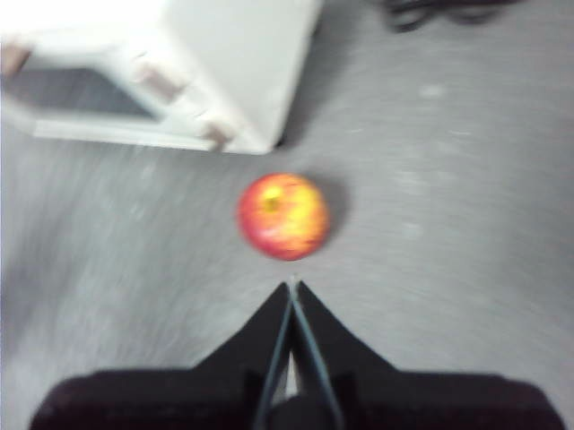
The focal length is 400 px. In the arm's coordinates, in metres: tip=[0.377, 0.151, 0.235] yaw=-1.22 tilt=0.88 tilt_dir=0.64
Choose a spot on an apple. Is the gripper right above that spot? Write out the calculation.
Apple: pixel (282, 216)
Where the gripper would land: (378, 362)
Gap right in the image ≈ -0.060 m
Gap up in the image ≈ 0.106 m
Image right, in the arm's axes = (cos(yaw), sin(yaw)) = (cos(-1.22), sin(-1.22)) = (0.344, -0.939)
Image up, in the arm's axes = (-sin(yaw), cos(yaw)) = (0.939, 0.344)
Move = gap right · image right + gap up · image up = -0.060 · (0.344, -0.939) + 0.106 · (0.939, 0.344) = (0.079, 0.093) m
Target = tip + move = (0.377, 0.151) + (0.079, 0.093) = (0.456, 0.244) m
Length of the move = √(0.079² + 0.093²) = 0.122 m
Lined up (within 0.02 m)? 0.122 ≥ 0.02, so no
